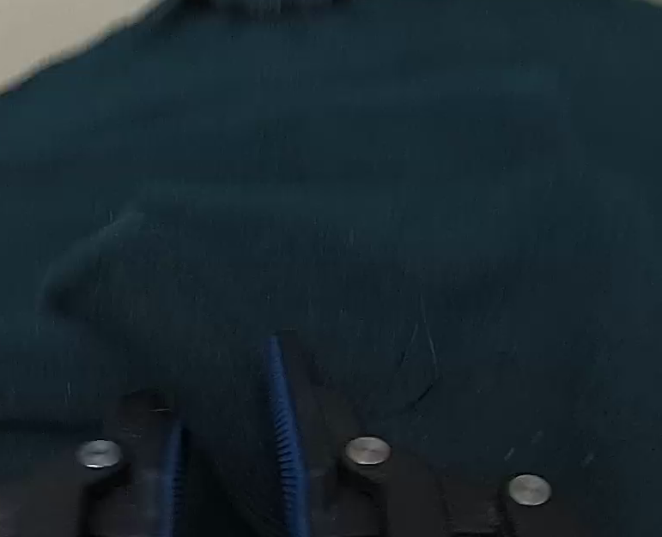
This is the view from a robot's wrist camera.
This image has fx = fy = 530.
Input: I need to know which is nearer the camera, the surface at (x=560, y=430) or the surface at (x=620, y=221).
Output: The surface at (x=560, y=430) is in front.
Input: The surface at (x=25, y=218) nearer to the lens than the surface at (x=634, y=319)?
Output: no
Input: Report the depth value at the surface at (x=80, y=168). I need it in centimeters.
Output: 17.7 cm, roughly.
Input: Does the surface at (x=634, y=282) appear closer to the camera than the surface at (x=313, y=171) in this picture?
Output: yes
Input: Judging from the image, how far is the surface at (x=634, y=282) from the surface at (x=634, y=319)? I need it in centimeters.
Output: I'd say 1.0 cm.
